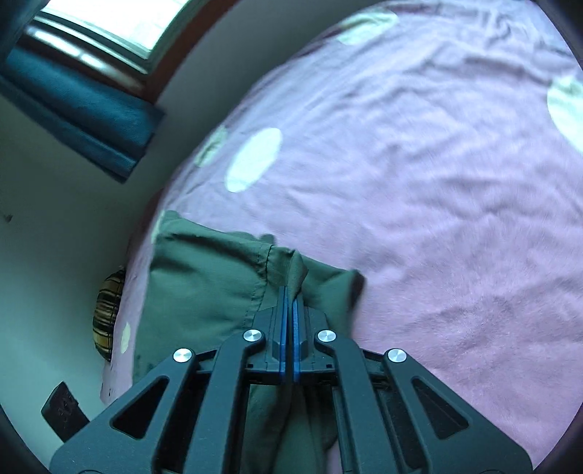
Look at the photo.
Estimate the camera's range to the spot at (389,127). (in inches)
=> About 5.1in
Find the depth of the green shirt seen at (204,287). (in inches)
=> About 6.4in
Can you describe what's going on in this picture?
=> A gripper is reaching over a bed or similar surface covered in a wrinkled lavender sheet with pale spots. A piece of dark green fabric is bunched up at the gripper's fingers. In the background there are pale walls, a bright window and a dark blue cloth hanging near it.
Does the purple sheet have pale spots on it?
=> Yes, it does.
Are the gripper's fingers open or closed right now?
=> They look closed.
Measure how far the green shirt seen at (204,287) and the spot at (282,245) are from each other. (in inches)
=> About 2.7in
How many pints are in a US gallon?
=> There are eight pints in a US gallon.
